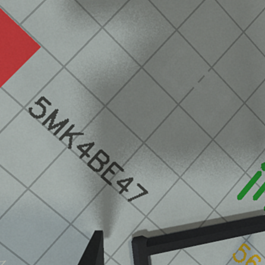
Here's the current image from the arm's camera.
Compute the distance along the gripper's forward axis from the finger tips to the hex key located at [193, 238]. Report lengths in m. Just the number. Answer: 0.015
